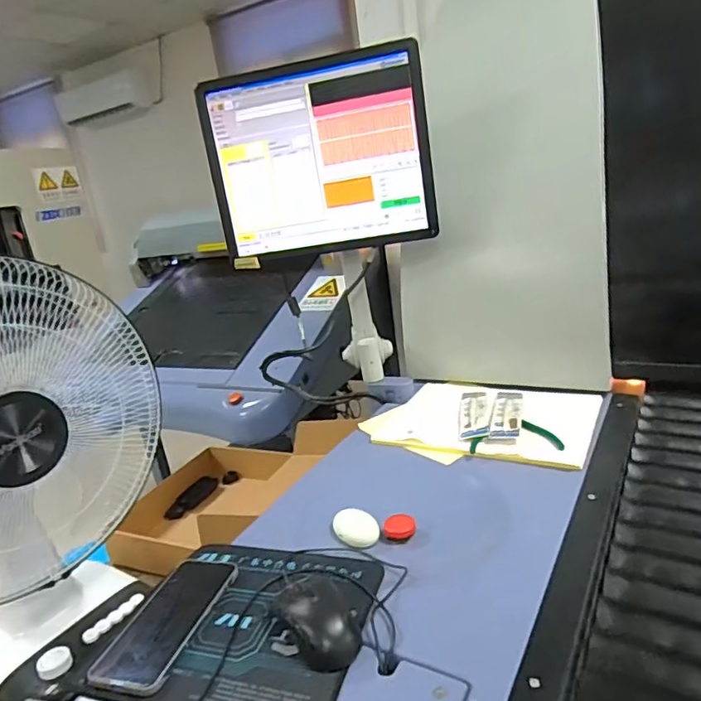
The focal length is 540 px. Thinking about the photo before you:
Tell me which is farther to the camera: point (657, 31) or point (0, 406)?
point (657, 31)

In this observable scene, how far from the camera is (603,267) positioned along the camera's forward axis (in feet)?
2.91

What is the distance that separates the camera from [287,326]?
1.75 metres

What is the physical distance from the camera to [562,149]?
0.86 metres

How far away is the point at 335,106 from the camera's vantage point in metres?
0.90

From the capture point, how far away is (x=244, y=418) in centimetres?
166.0

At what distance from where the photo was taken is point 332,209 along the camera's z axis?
0.94 metres

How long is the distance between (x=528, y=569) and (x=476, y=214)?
59.8cm

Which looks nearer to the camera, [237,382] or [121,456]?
[121,456]

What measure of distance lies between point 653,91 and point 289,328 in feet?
4.14

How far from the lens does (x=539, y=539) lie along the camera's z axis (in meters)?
0.59

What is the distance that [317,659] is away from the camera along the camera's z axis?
474 millimetres

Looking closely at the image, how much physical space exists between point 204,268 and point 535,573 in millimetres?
2307

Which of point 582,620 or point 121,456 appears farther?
point 121,456

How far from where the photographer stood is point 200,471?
1374mm

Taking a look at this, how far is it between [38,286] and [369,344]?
22.00 inches

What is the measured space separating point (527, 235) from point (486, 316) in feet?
0.51

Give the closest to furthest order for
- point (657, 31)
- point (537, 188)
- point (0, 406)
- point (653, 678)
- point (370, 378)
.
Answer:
point (653, 678)
point (0, 406)
point (537, 188)
point (370, 378)
point (657, 31)

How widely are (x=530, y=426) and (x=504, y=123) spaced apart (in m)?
0.51

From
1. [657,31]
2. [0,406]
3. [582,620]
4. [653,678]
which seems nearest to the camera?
[653,678]

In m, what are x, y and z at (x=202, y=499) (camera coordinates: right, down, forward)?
(-0.364, 0.366, 1.341)

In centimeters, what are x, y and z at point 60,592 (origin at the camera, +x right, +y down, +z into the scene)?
(-50.9, 42.5, 95.4)

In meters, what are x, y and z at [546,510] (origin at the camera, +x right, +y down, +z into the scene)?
(0.231, 0.189, 0.642)
